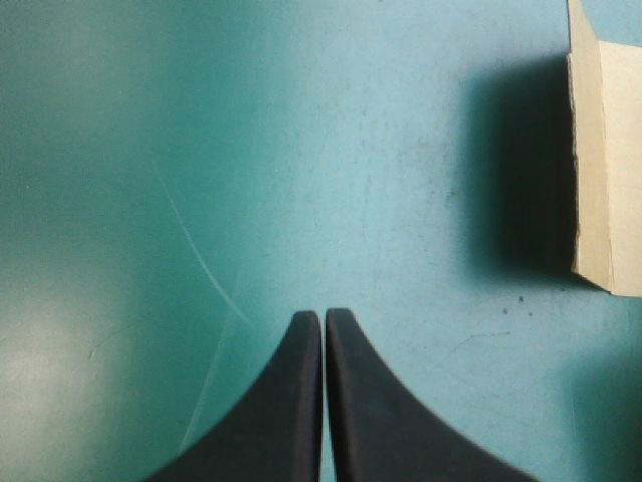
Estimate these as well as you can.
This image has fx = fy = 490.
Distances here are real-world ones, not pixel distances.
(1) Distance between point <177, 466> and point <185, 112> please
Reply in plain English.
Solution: Estimated: 0.264 m.
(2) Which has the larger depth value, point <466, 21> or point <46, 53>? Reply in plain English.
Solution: I think point <466, 21>.
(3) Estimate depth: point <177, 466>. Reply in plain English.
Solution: It's roughly 0.062 m from the lens.
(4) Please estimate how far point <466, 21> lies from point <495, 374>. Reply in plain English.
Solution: It comes to 0.233 m.
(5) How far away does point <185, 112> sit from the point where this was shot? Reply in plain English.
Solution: It's about 0.300 m away.
